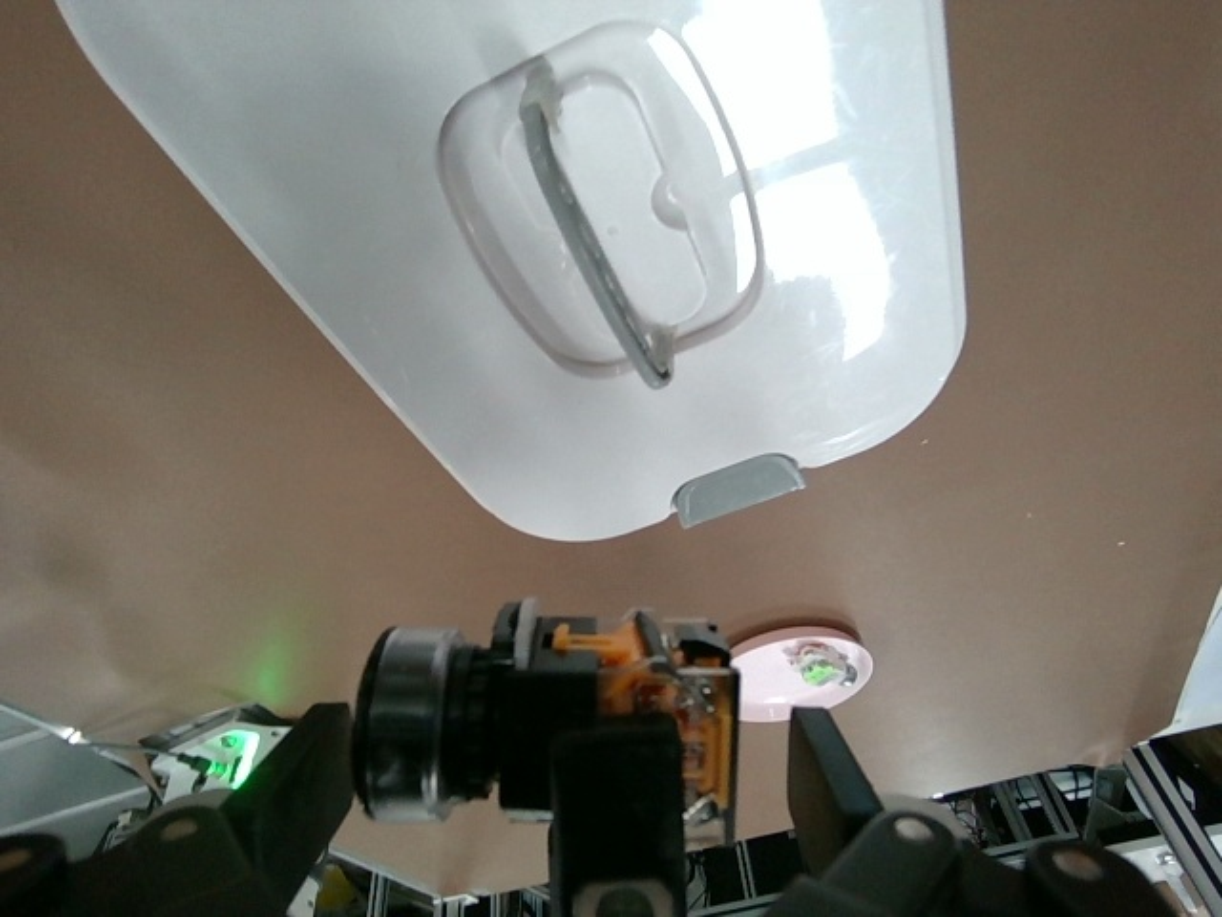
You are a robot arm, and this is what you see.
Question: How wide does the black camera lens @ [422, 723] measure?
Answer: 0.025 m

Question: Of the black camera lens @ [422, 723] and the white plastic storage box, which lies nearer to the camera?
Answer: The black camera lens

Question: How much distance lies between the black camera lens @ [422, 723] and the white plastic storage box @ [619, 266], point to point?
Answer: 0.185 m

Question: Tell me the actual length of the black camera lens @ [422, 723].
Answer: 0.036 m

